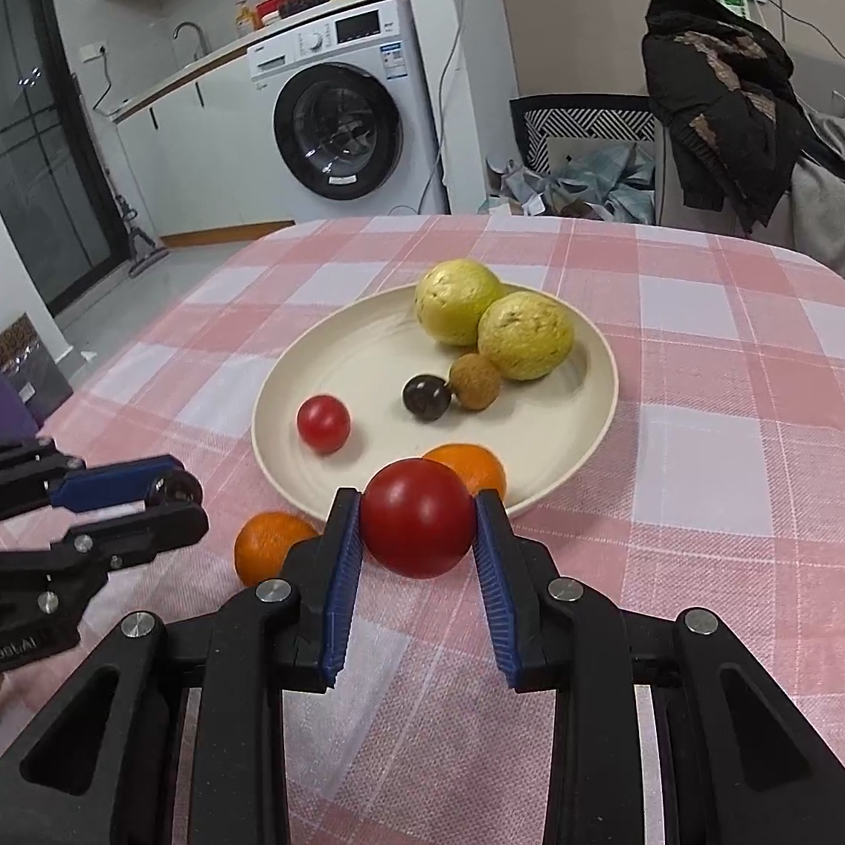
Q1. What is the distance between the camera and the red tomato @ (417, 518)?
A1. 10.5 centimetres

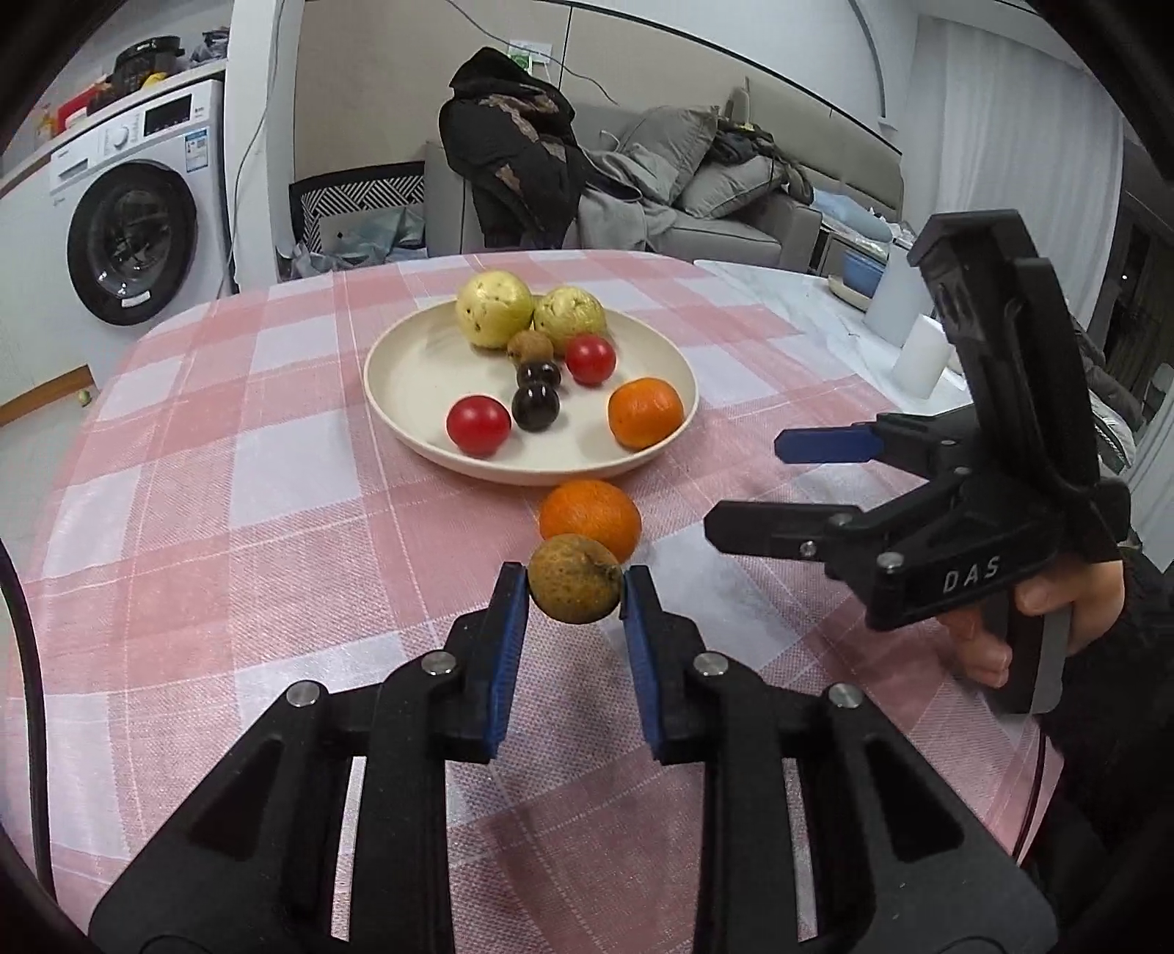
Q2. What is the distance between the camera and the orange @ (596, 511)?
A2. 16.8 centimetres

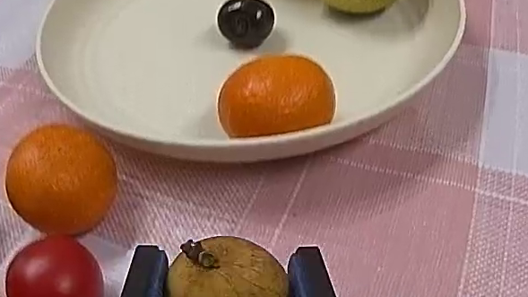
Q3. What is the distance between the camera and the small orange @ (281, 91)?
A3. 18.2 centimetres

